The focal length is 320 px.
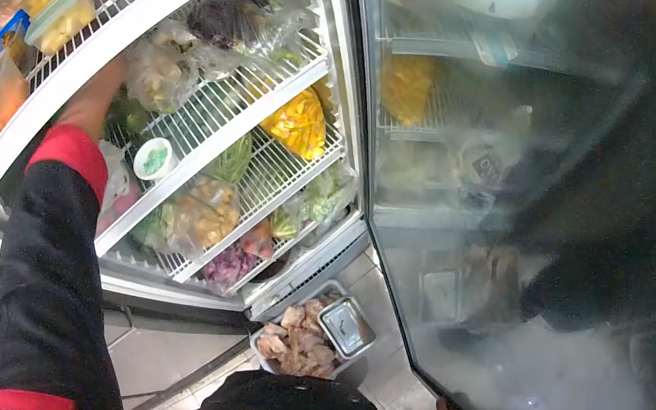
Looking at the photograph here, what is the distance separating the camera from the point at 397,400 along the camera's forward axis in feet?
4.325

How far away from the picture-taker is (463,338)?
1.325 m

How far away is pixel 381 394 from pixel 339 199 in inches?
38.47

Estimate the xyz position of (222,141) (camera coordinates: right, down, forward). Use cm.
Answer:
(-16.9, -10.2, 49.0)

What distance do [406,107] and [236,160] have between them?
44.7 centimetres

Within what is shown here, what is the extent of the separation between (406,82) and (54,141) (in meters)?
0.754

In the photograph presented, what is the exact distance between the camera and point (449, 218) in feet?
4.324

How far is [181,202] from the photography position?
0.716m

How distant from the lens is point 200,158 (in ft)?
1.567

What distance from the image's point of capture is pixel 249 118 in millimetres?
498

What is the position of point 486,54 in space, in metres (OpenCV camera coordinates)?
(0.559, -0.503, 0.917)

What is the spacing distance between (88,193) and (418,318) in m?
1.394

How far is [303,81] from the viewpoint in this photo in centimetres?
50.4

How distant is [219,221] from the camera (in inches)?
28.27

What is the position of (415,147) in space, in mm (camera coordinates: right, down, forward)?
(294, -188, 1033)

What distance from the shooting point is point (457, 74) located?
995 mm

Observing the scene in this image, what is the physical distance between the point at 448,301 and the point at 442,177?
0.581 m
